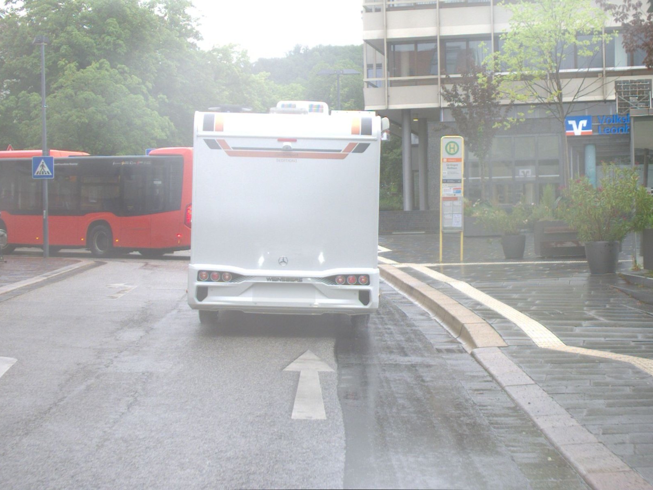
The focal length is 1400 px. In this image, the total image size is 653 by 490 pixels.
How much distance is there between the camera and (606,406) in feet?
35.0

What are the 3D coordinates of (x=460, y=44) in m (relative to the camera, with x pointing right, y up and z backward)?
(6.68, 9.89, -69.33)

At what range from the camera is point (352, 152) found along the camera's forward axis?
16083 mm

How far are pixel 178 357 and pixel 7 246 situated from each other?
68.9 ft

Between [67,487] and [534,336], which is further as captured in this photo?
[534,336]

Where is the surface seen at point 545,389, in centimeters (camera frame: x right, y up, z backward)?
(187, -122, -1189)

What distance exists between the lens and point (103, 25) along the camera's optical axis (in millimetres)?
62478

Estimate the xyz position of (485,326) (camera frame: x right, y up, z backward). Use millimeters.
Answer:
(1879, -964, -16550)

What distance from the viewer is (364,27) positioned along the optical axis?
65879 millimetres

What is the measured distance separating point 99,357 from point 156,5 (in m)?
49.8

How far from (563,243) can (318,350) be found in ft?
59.3

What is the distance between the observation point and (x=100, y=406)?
1070 cm

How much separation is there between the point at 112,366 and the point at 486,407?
13.2ft

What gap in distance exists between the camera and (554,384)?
12.1 meters

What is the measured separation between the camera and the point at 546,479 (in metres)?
8.05

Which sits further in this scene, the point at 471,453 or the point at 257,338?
the point at 257,338

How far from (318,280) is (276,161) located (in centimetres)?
144

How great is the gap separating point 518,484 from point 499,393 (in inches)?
152

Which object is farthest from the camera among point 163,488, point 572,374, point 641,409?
point 572,374

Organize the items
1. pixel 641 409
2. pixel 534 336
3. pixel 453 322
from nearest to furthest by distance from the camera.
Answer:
pixel 641 409, pixel 534 336, pixel 453 322

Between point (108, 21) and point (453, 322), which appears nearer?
point (453, 322)

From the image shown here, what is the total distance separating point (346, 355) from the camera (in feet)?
52.7

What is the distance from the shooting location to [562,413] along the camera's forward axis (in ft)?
34.4
